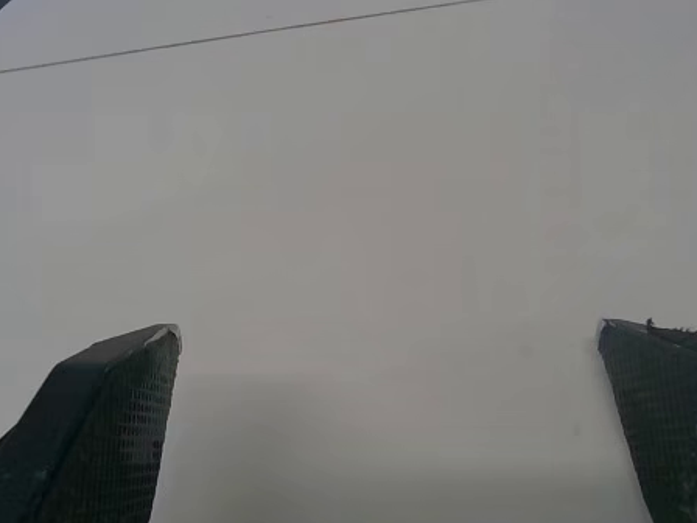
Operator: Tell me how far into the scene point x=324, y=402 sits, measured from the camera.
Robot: 10.7 cm
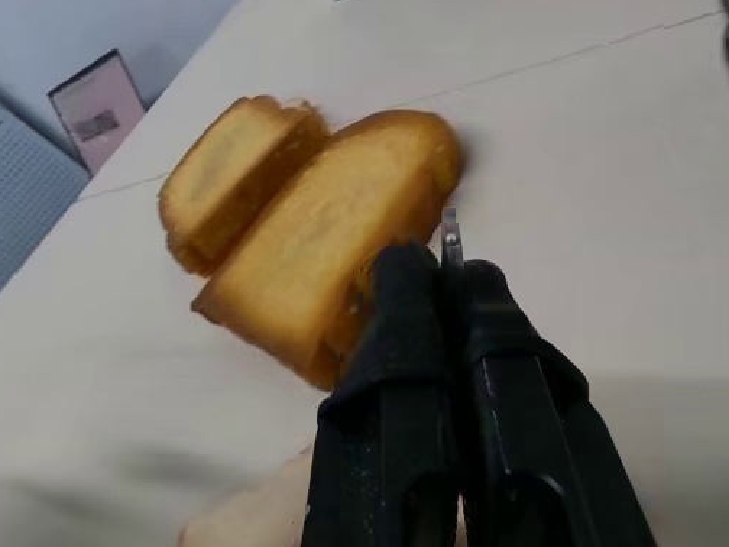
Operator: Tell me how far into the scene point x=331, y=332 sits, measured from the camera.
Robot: 22.2 cm
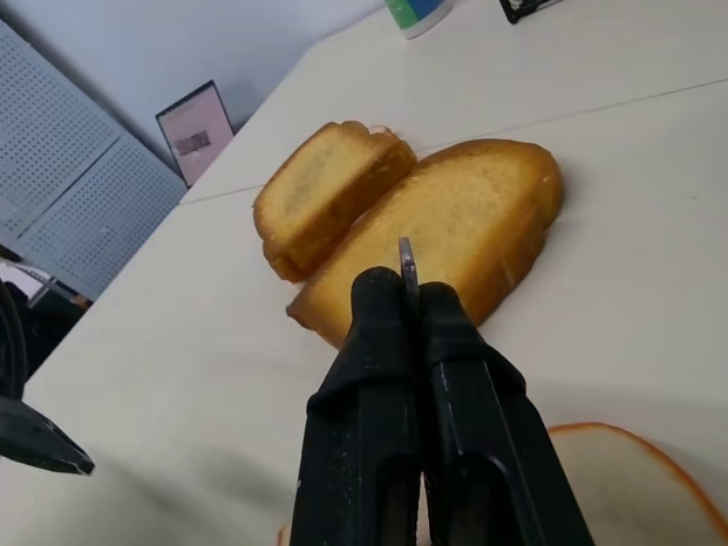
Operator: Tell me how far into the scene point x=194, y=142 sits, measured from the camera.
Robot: 106.1 cm
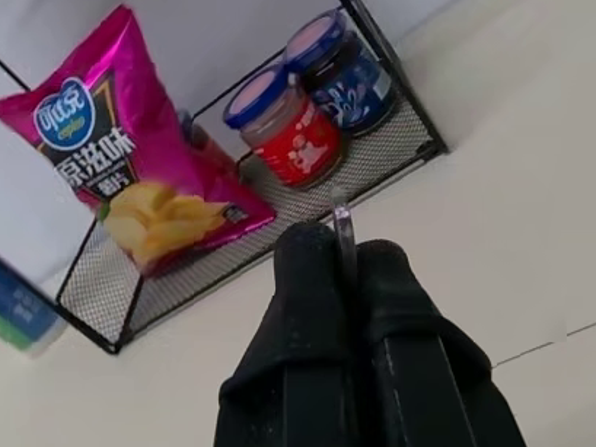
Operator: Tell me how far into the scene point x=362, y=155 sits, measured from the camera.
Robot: 41.6 cm
